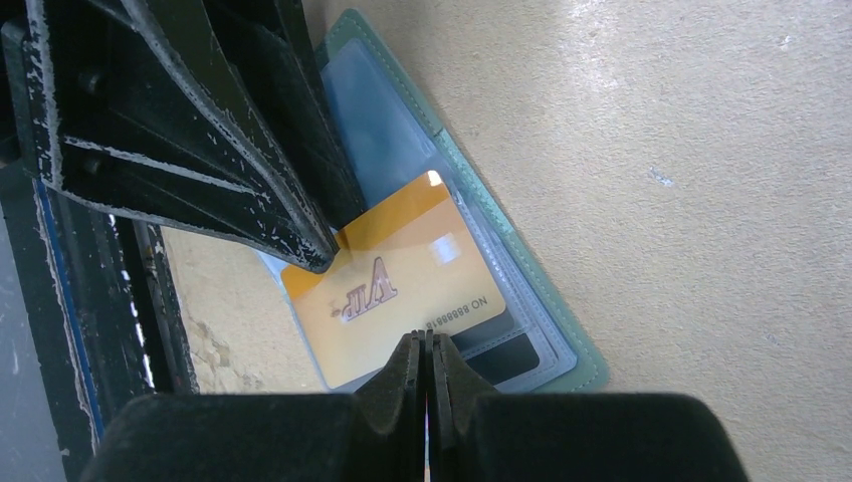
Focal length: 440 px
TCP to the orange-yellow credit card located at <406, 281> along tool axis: 2.5 centimeters
